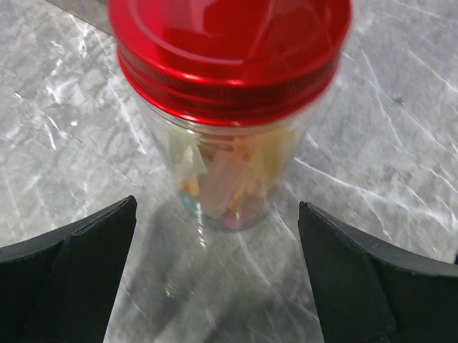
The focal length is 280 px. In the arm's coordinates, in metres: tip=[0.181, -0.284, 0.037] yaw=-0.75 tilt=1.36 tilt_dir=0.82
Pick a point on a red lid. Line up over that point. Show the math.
Red lid: at (215, 62)
Spot straight below the gripper: (216, 206)
Error right in the picture ~ 0.001 m
Error up in the picture ~ -0.005 m (measured parallel to the ground, though from here the point appears above the landing spot)
Picture right, in the arm's axes = (cos(yaw), sin(yaw)) = (cos(-0.75), sin(-0.75)) = (0.732, -0.682)
Picture up, in the arm's axes = (-sin(yaw), cos(yaw)) = (0.682, 0.732)
Move = error right * picture right + error up * picture up = 0.001 * (0.732, -0.682) + (-0.005) * (0.682, 0.732) = (-0.003, -0.004) m
Goal = tip + move = (0.181, -0.284) + (-0.003, -0.004) = (0.178, -0.288) m
Length of the move = sqrt((-0.003)**2 + (-0.004)**2) = 0.005 m
Lined up already (within 0.02 m)? 0.005 < 0.02, so yes
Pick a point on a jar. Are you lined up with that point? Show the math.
Jar: at (227, 75)
Spot straight below the gripper: (216, 206)
Error right in the picture ~ 0.004 m
Error up in the picture ~ -0.009 m (measured parallel to the ground, though from here the point appears above the landing spot)
Picture right, in the arm's axes = (cos(yaw), sin(yaw)) = (cos(-0.75), sin(-0.75)) = (0.732, -0.682)
Picture up, in the arm's axes = (-sin(yaw), cos(yaw)) = (0.682, 0.732)
Move = error right * picture right + error up * picture up = 0.004 * (0.732, -0.682) + (-0.009) * (0.682, 0.732) = (-0.003, -0.009) m
Goal = tip + move = (0.181, -0.284) + (-0.003, -0.009) = (0.178, -0.293) m
Length of the move = sqrt((-0.003)**2 + (-0.009)**2) = 0.009 m
Lined up (within 0.02 m)? 0.009 < 0.02, so yes
